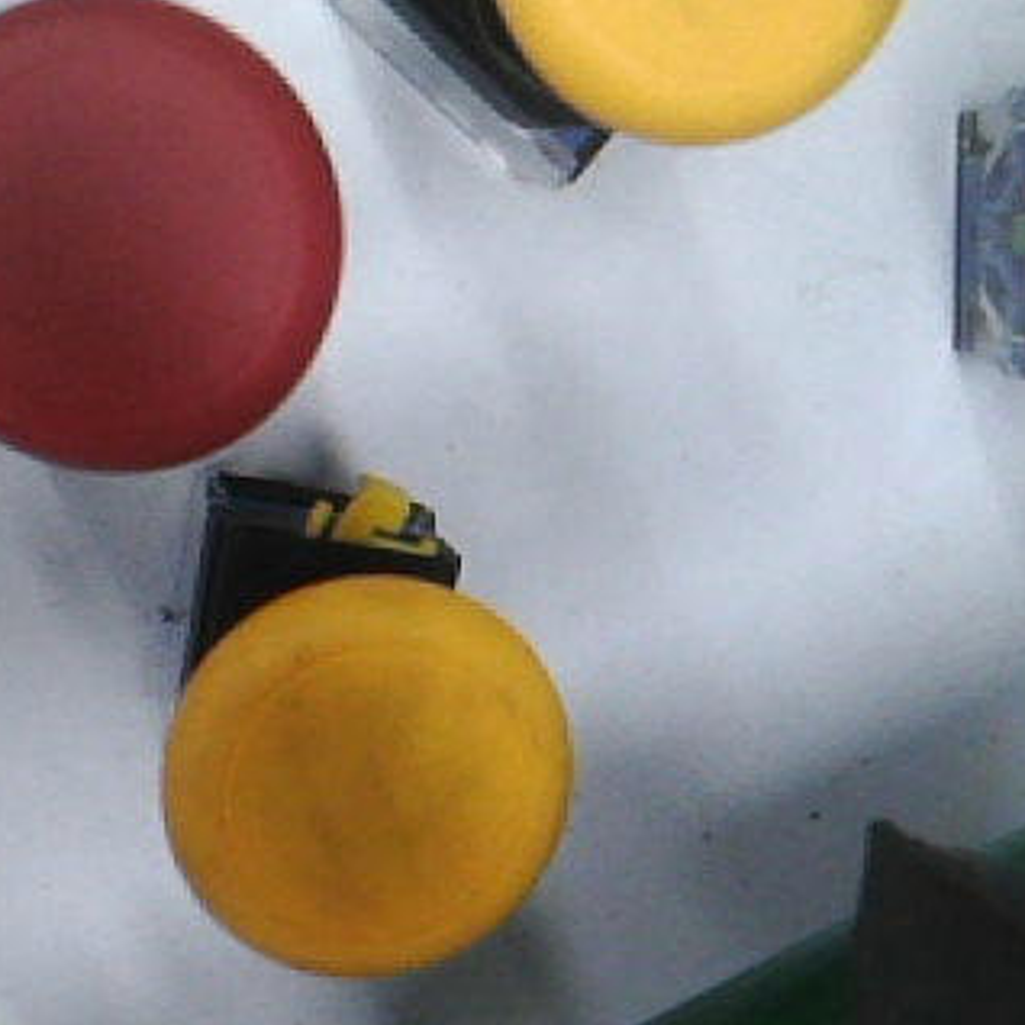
A gripper closing on the yellow button located at (369, 762) needs an opening of about 3.7 cm.
Measured in 3D, the distance from the red button located at (104, 207) to the yellow button located at (369, 762) is 5.3 cm.
From the look of it, the red button located at (104, 207) is 12.7 cm from the camera.
